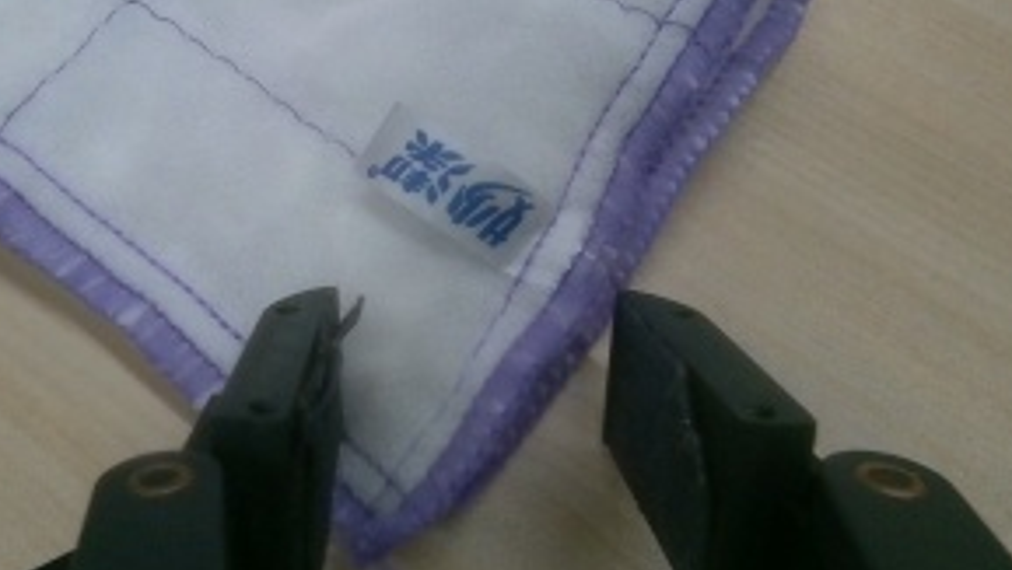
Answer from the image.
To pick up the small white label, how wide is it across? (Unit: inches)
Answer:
My estimate is 0.5 inches.
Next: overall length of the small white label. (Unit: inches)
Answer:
About 1.2 inches, I think.
